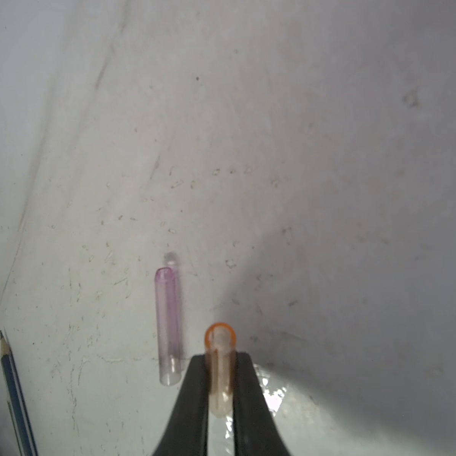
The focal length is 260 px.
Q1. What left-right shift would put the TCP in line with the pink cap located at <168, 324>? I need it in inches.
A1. left 0.9 in

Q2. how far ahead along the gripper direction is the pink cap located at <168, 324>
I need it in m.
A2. 0.021 m

